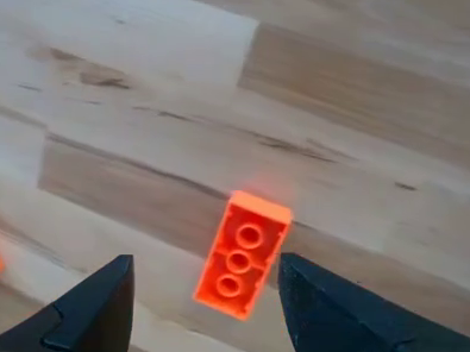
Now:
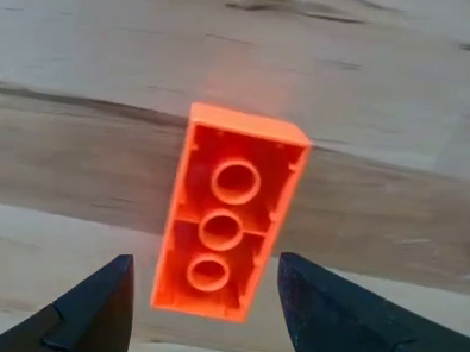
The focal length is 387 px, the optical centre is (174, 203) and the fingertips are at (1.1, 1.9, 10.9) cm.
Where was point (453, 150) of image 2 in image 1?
[392, 242]
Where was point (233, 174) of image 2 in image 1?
[248, 232]
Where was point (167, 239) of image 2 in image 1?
[208, 261]
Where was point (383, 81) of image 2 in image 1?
[347, 195]
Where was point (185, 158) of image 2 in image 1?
[224, 219]
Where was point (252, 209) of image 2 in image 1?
[257, 253]
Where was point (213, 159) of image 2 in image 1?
[239, 222]
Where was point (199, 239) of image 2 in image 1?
[226, 265]
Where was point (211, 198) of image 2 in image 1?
[235, 242]
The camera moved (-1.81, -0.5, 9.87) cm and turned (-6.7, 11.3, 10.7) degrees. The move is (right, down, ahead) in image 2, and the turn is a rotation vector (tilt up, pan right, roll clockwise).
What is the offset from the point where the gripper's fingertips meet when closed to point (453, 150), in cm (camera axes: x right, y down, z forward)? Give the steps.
Match in image 1: (392, 242)
Lens distortion: small
With the camera's turn undone = (392, 242) rotated by (6.7, -11.3, -10.7) degrees = (300, 164)
Parallax in x = 300 - 453 = -153 px
Pixels from centre = 300 - 174 = 126 px
Depth = (focal length * move right - pixels from centre * move ahead) / parallax = (387 * (-1.81) - 126 * 9.87) / (-153) = (-700.47 - 1243.62) / (-153) = -1944.09 / (-153) = 12.7 cm
Right of the camera ~ 9.3 cm
Down from the camera ~ -1.8 cm
From the fingertips = (right, down, depth) - fingertips = (9.3, -1.8, 12.7) - (1.1, 1.9, 10.9) = (8.2, -3.7, 1.8) cm
Between the fingers? no
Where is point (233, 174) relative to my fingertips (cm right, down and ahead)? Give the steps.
Match in image 1: (248, 232)
Lens distortion: small
With the camera's turn undone = (248, 232) rotated by (6.7, -11.3, -10.7) degrees = (171, 180)
Parallax in x = 171 - 233 = -62 px
Pixels from centre = 171 - 174 = -3 px
Depth = (focal length * move right - pixels from centre * move ahead) / parallax = (387 * (-1.81) - (-3) * 9.87) / (-62) = (-700.47 - (-29.61)) / (-62) = -670.86 / (-62) = 10.8 cm
Right of the camera = (x - centre x) * depth / focal length = (233 - 174) * 10.8 / 387 = 1.6 cm
Down from the camera = (y - centre y) * depth / focal length = (174 - 203) * 10.8 / 387 = -0.8 cm
From the fingertips = (right, down, depth) - fingertips = (1.6, -0.8, 10.8) - (1.1, 1.9, 10.9) = (0.5, -2.7, -0.1) cm
Between the fingers? no
